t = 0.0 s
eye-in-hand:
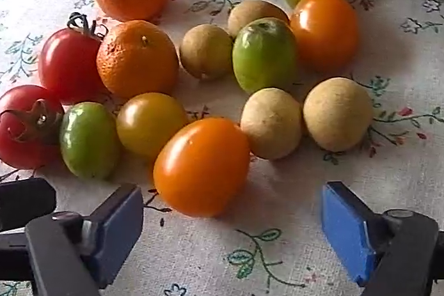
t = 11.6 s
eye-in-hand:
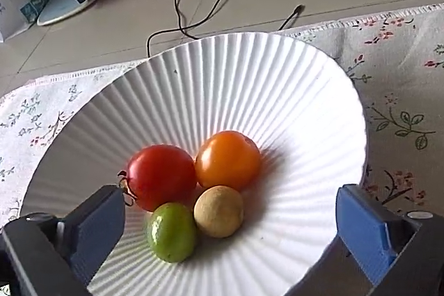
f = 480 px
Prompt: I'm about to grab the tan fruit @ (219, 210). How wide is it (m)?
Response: 0.025 metres.

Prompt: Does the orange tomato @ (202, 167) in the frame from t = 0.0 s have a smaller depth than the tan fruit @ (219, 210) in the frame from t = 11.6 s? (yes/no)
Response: Yes.

